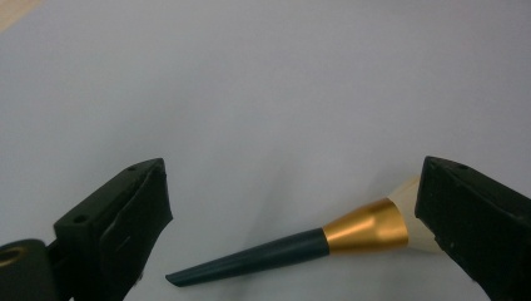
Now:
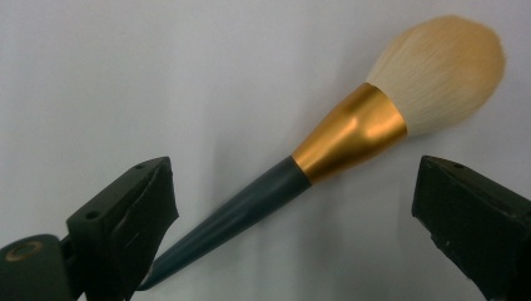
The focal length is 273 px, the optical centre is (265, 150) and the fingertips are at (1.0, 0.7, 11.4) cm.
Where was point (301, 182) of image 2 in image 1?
[321, 249]
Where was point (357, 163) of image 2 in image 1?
[367, 253]
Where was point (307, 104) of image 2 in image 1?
[342, 199]
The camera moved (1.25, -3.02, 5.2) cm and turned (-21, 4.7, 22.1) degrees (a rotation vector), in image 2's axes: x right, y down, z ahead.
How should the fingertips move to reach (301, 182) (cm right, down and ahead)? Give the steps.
In image 1: (321, 249)
Lens distortion: small
Without the rotation = (321, 249) rotated by (21, -4.7, -22.1) degrees = (309, 125)
Shift in y = 125 - 182 = -57 px
Pixels from centre = 125 - 150 = -25 px
Depth = (focal length * move down - pixels from centre * move ahead) / shift = (273 * (-3.02) - (-25) * 5.2) / (-57) = (-824.46 - (-130)) / (-57) = -694.46 / (-57) = 12.2 cm
Right of the camera = (x - centre x) * depth / focal length = (301 - 265) * 12.2 / 273 = 1.6 cm
Down from the camera = (y - centre y) * depth / focal length = (182 - 150) * 12.2 / 273 = 1.4 cm
From the fingertips = (right, down, depth) - fingertips = (1.6, 1.4, 12.2) - (1.0, 0.7, 11.4) = (0.6, 0.7, 0.8) cm
Between the fingers? maybe
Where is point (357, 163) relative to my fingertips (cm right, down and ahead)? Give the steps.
In image 1: (367, 253)
Lens distortion: small
Without the rotation = (367, 253) rotated by (21, -4.7, -22.1) degrees = (349, 111)
Shift in y = 111 - 163 = -52 px
Pixels from centre = 111 - 150 = -39 px
Depth = (focal length * move down - pixels from centre * move ahead) / shift = (273 * (-3.02) - (-39) * 5.2) / (-52) = (-824.46 - (-202.8)) / (-52) = -621.66 / (-52) = 12.0 cm
Right of the camera = (x - centre x) * depth / focal length = (357 - 265) * 12.0 / 273 = 4.0 cm
Down from the camera = (y - centre y) * depth / focal length = (163 - 150) * 12.0 / 273 = 0.6 cm
From the fingertips = (right, down, depth) - fingertips = (4.0, 0.6, 12.0) - (1.0, 0.7, 11.4) = (3.0, -0.1, 0.6) cm
Between the fingers? maybe
